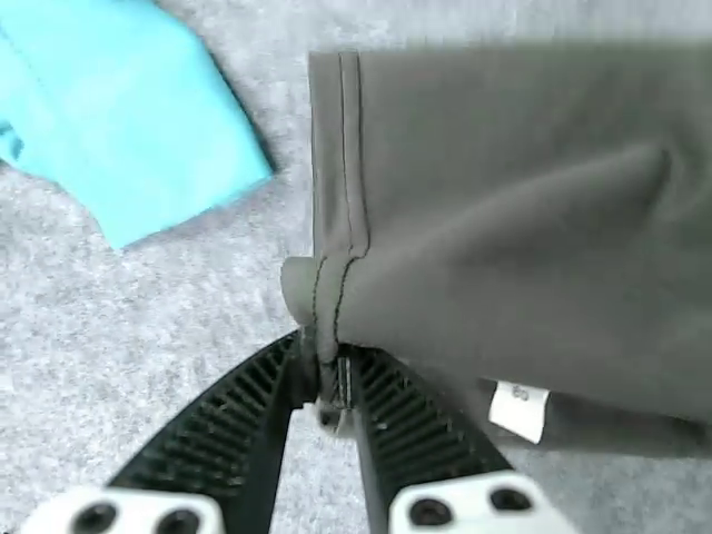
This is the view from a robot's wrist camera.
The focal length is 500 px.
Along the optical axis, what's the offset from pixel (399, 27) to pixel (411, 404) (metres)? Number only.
-0.088

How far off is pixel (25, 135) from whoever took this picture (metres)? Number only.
0.187

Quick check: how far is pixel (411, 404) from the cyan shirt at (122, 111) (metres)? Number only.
0.150

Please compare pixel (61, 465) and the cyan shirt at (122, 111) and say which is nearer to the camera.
cyan shirt at (122, 111)

